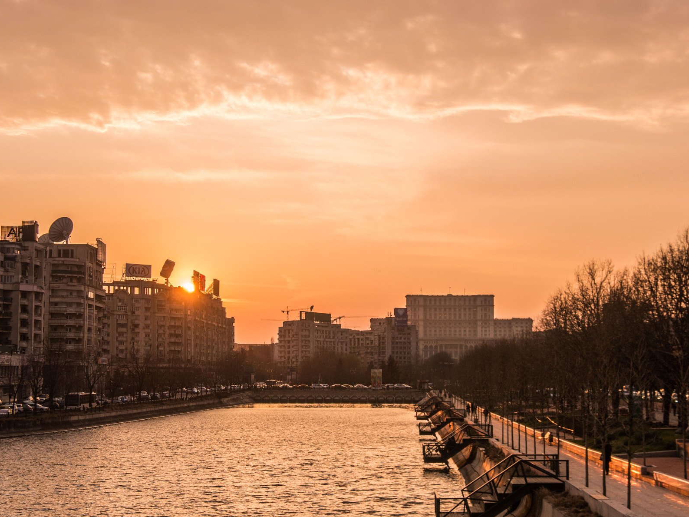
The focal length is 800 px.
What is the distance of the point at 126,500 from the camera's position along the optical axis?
43394mm

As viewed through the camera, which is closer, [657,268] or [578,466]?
[578,466]

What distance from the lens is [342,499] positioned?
43.3 meters

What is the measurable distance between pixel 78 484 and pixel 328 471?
16.7 m

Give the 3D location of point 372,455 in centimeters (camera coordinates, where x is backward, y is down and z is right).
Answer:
(-6624, 1631, 230)

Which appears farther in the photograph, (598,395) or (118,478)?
(118,478)

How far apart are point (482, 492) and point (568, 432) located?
27061 millimetres

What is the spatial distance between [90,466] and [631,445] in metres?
36.8

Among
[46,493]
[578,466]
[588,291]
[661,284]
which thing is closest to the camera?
[578,466]

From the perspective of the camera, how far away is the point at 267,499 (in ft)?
143

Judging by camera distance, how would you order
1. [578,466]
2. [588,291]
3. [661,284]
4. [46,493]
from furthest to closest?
1. [588,291]
2. [661,284]
3. [46,493]
4. [578,466]

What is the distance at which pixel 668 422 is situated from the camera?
5678cm

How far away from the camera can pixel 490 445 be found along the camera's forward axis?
2068 inches

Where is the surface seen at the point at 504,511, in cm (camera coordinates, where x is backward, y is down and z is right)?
(-3249, 1025, 649)

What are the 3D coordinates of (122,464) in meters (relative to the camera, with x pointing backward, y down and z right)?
(-58.89, 15.11, -16.30)

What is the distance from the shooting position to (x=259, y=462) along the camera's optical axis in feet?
203

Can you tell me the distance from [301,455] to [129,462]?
563 inches

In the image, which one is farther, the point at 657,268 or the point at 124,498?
the point at 657,268

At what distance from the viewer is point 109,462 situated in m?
59.9

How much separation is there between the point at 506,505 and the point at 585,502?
4.80 metres

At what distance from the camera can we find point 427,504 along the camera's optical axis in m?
42.2

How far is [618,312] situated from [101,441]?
48.7 metres

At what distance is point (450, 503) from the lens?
132ft
